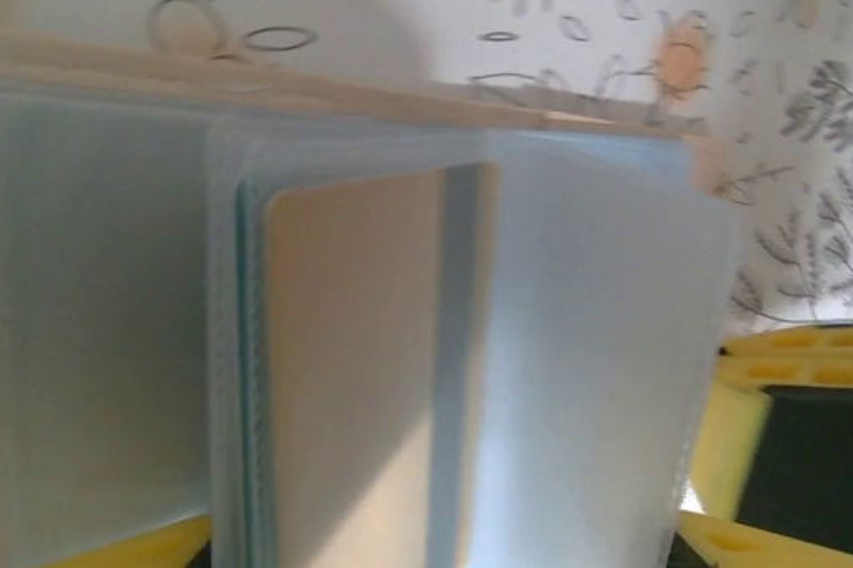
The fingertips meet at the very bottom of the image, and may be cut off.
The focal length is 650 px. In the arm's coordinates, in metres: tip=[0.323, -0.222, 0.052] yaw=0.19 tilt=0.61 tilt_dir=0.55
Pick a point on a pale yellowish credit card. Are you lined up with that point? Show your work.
Pale yellowish credit card: at (364, 403)
Going straight down, the gripper lands at: (389, 491)
Gap right in the picture ≈ -0.006 m
Gap up in the picture ≈ 0.017 m
Picture right, in the arm's axes = (cos(yaw), sin(yaw)) = (cos(0.19), sin(0.19)) = (0.982, 0.189)
Picture up, in the arm's axes = (-sin(yaw), cos(yaw)) = (-0.189, 0.982)
Move = gap right * picture right + gap up * picture up = -0.006 * (0.982, 0.189) + 0.017 * (-0.189, 0.982) = (-0.009, 0.016) m
Target = tip + move = (0.323, -0.222) + (-0.009, 0.016) = (0.314, -0.206) m
Distance to move = sqrt((-0.009)^2 + 0.016^2) = 0.018 m
Lined up (within 0.02 m)? 0.018 < 0.02, so yes
